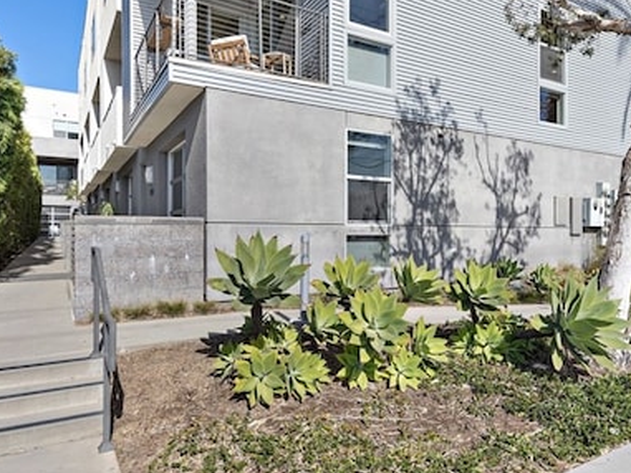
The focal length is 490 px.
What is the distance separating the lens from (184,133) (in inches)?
358

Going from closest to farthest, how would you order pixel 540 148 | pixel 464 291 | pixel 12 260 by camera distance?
pixel 464 291 < pixel 540 148 < pixel 12 260

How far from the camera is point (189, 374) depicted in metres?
4.91

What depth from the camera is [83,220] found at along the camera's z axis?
7.26 m

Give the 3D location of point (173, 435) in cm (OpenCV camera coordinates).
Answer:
(-105, 149, 393)

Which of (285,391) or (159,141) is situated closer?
(285,391)

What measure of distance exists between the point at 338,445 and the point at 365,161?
6466 mm

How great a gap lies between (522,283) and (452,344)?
5992mm

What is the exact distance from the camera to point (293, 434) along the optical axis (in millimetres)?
3725

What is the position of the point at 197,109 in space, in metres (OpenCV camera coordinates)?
(-1.92, -2.12, 8.20)

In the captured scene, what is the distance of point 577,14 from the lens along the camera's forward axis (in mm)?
5573

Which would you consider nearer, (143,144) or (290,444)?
(290,444)

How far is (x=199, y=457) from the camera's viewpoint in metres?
3.58

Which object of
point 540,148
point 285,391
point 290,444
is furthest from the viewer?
point 540,148

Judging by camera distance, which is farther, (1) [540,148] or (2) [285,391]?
(1) [540,148]

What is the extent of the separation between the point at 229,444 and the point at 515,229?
376 inches

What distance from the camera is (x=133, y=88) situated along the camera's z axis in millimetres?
11107

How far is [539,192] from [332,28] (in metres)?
6.65

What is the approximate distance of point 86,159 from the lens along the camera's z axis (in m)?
24.7

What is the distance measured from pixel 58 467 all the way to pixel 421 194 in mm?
7756

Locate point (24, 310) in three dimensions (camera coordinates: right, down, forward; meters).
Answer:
(-4.25, 1.06, 7.78)

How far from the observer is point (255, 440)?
3.66 m

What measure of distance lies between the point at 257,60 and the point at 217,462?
784 centimetres
